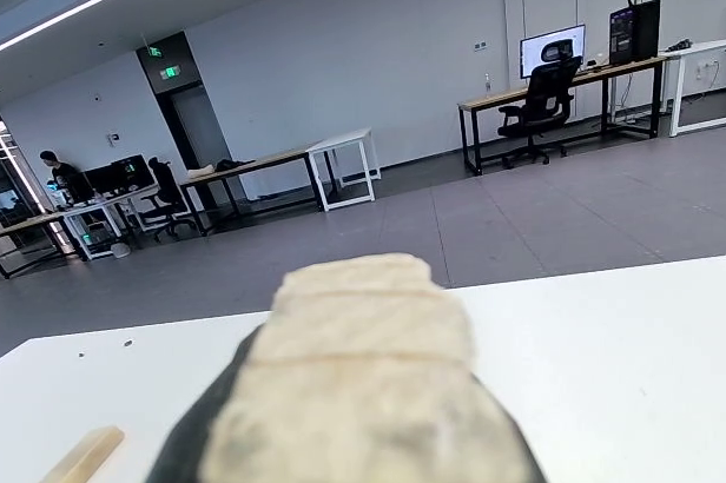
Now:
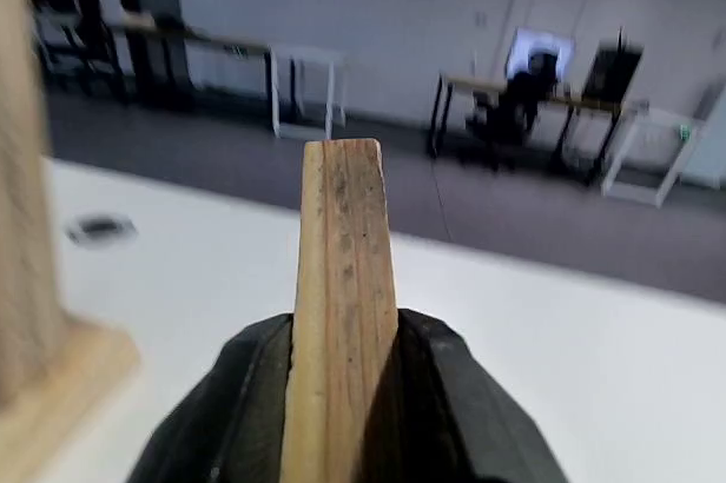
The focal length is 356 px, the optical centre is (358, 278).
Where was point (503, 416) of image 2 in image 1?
on the gripper
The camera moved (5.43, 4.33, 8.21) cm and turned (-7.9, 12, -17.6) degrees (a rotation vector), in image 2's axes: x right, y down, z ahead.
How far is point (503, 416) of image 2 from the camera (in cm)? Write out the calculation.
In image 1: it moves with the camera, so can't triangulate
Estimated depth: about 6.0 cm
